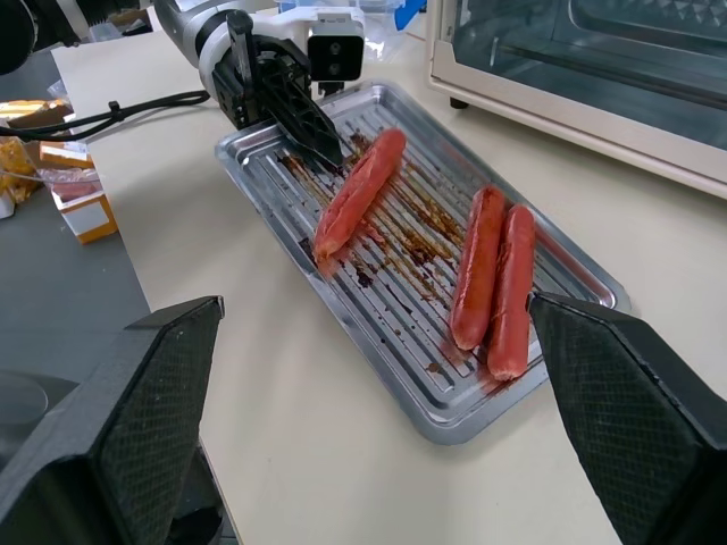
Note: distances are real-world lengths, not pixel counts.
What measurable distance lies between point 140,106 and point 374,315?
332mm

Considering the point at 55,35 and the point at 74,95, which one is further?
the point at 74,95

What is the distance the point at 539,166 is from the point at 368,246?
171mm

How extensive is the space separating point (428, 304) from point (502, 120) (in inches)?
9.27

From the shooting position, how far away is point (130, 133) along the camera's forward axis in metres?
0.410

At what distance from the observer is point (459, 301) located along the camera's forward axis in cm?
22.2

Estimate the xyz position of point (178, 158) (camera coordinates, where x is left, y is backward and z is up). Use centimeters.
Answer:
(15.1, -37.6, 9.6)

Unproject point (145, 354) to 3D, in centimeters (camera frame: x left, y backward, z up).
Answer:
(3.3, -6.9, -1.3)

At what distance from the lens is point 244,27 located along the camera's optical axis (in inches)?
10.43

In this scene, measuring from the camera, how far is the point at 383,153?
279 mm

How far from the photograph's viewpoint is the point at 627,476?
0.223ft

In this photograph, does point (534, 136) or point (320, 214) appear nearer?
point (320, 214)

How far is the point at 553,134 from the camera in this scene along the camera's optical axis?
0.337 m

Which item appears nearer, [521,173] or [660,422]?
[660,422]

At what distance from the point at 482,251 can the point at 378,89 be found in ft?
0.520

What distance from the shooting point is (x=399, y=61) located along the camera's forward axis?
507 millimetres

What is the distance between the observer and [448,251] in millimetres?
262

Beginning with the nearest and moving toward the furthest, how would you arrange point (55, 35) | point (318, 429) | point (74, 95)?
point (318, 429), point (55, 35), point (74, 95)

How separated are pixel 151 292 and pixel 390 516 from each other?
0.605 feet

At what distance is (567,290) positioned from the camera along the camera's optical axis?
0.247 metres

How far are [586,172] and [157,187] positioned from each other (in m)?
0.328

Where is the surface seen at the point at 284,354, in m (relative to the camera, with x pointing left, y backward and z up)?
(0.038, -0.230, -0.043)

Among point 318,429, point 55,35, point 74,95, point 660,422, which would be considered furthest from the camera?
point 74,95
